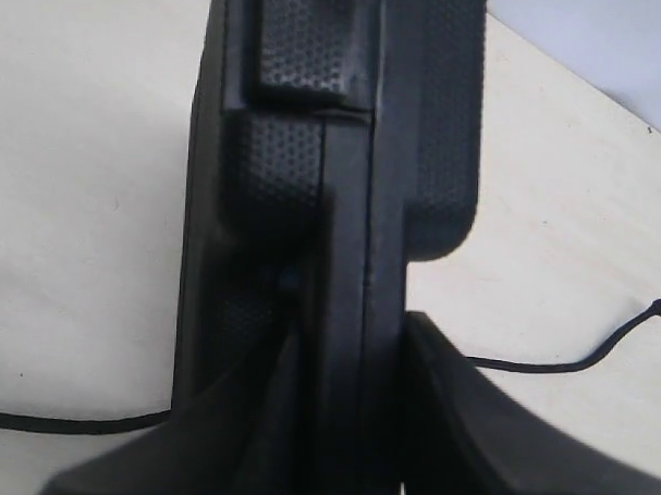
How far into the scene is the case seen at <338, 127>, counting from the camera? 9.9 centimeters
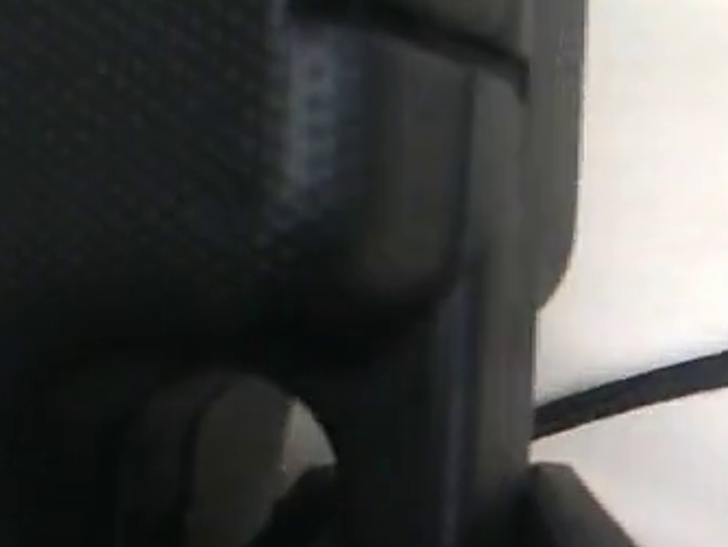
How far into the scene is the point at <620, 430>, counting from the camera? 21.6 centimeters
